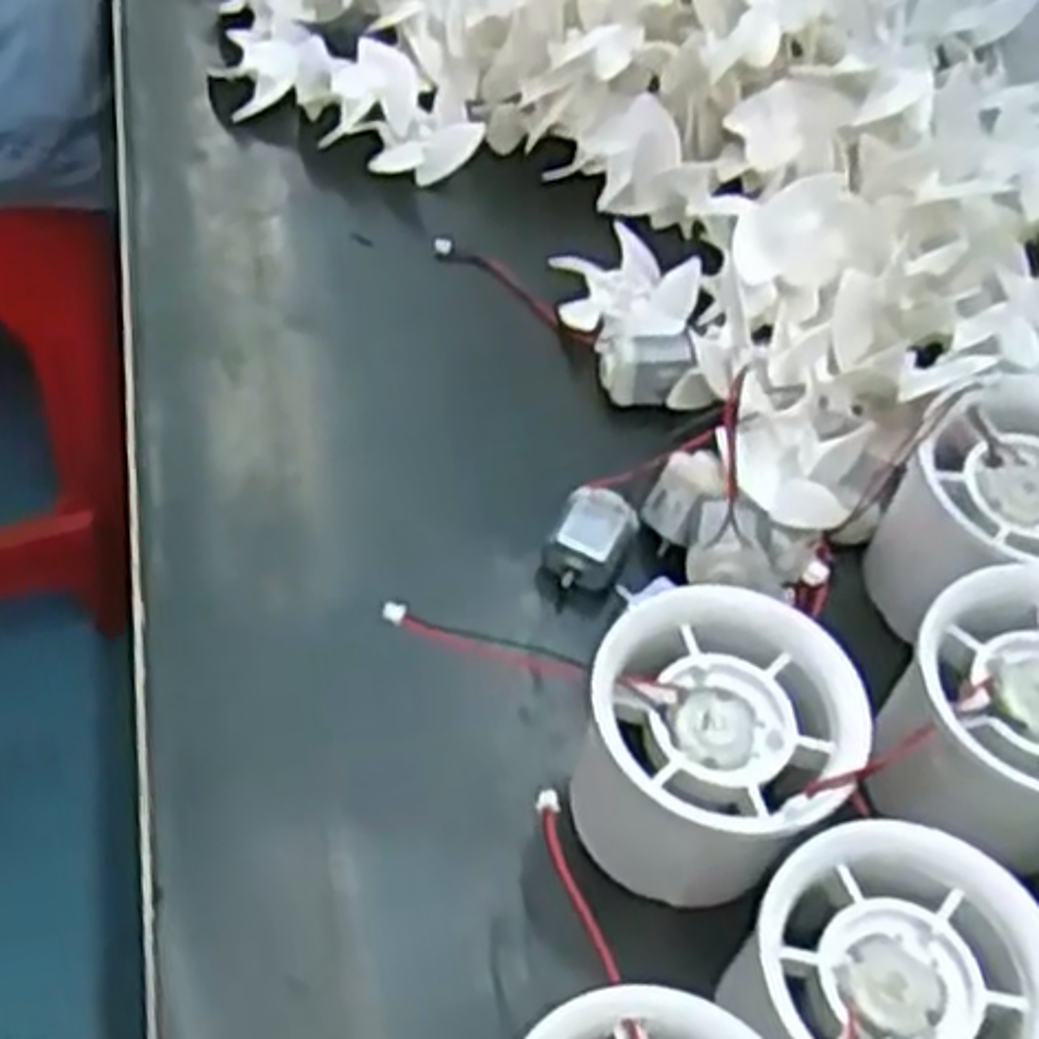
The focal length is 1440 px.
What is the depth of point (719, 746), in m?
0.30
